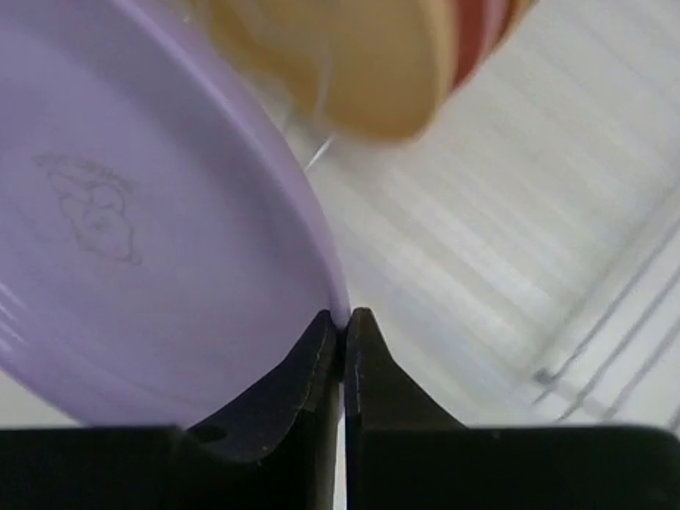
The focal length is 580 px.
need distance the point at (351, 246) to the lavender plate at (87, 228)
Give it in inches. No need to be exact.
Answer: Approximately 8 inches.
Which one's further back, the point at (426, 369) or the lavender plate at (87, 228)?
Answer: The point at (426, 369).
At what distance from the camera does the point at (134, 66) appear? Give it in inches. No need to be exact.
Answer: Approximately 5 inches.
Which is farther out, the point at (551, 278) or the point at (93, 300)?
Answer: The point at (551, 278).
Would you say the point at (511, 103) is behind the point at (215, 237), depth-wise, from the camera's view?
Answer: Yes.
